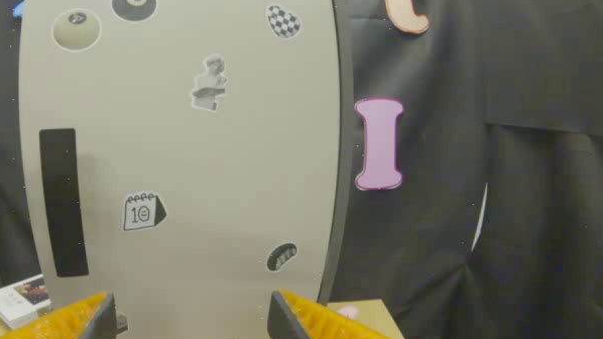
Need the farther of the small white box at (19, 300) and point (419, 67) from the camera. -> point (419, 67)
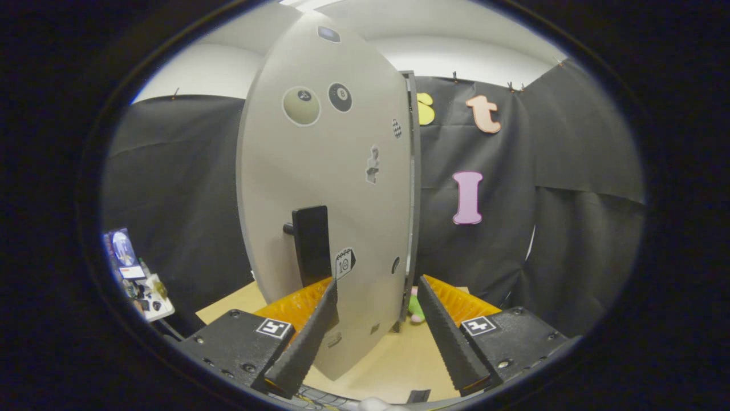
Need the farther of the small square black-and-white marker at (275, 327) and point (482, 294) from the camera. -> point (482, 294)
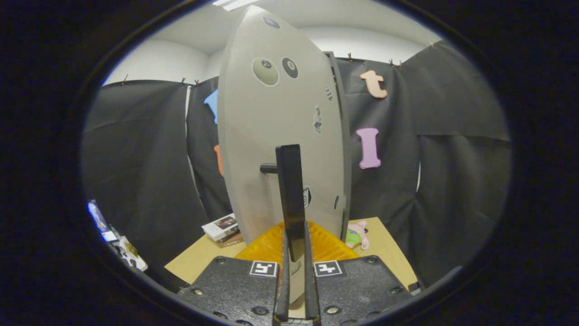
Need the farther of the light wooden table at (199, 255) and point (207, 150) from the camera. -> point (207, 150)
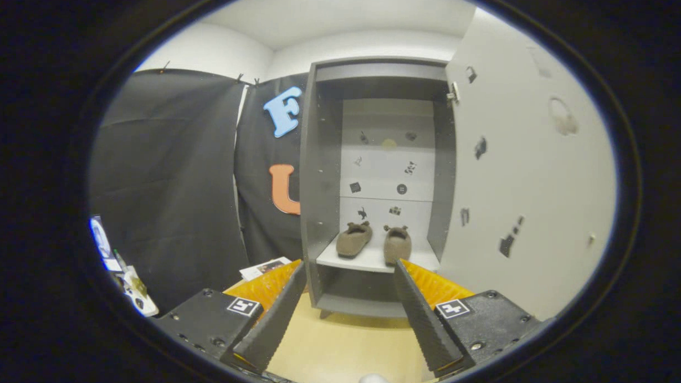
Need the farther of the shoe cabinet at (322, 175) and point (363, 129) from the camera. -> point (363, 129)
